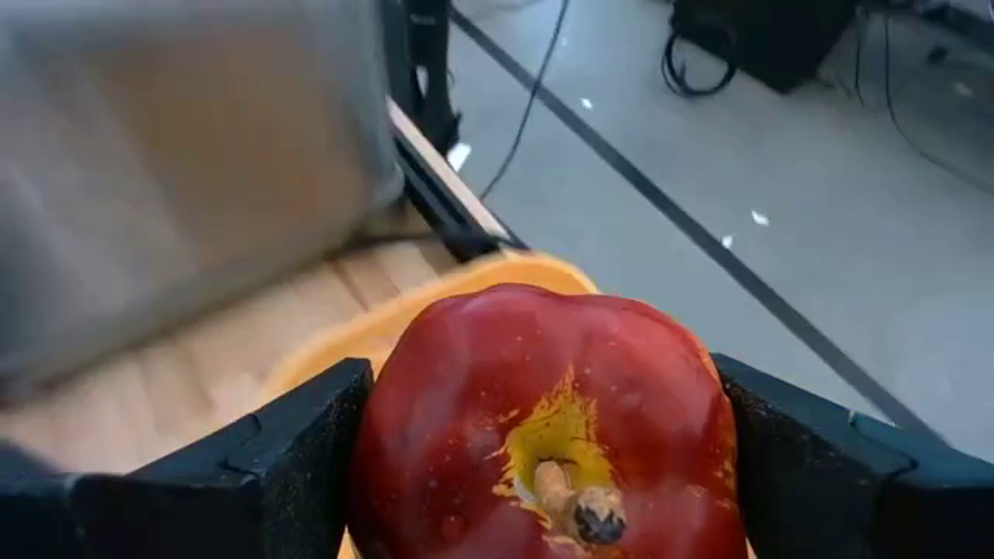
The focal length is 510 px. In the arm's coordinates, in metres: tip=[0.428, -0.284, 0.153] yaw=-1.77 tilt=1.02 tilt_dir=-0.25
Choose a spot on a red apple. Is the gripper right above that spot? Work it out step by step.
Red apple: at (542, 420)
Spot straight below the gripper: (541, 369)
Error right in the image ~ -0.005 m
Error up in the image ~ -0.022 m
Image right, in the arm's axes = (cos(yaw), sin(yaw)) = (cos(-1.77), sin(-1.77)) = (-0.198, -0.980)
Image up, in the arm's axes = (-sin(yaw), cos(yaw)) = (0.980, -0.198)
Move = error right * image right + error up * image up = -0.005 * (-0.198, -0.980) + (-0.022) * (0.980, -0.198) = (-0.021, 0.009) m
Goal = tip + move = (0.428, -0.284) + (-0.021, 0.009) = (0.407, -0.275) m
Length of the move = sqrt((-0.021)**2 + 0.009**2) = 0.023 m
Lined up (within 0.02 m)? 0.023 >= 0.02, so no
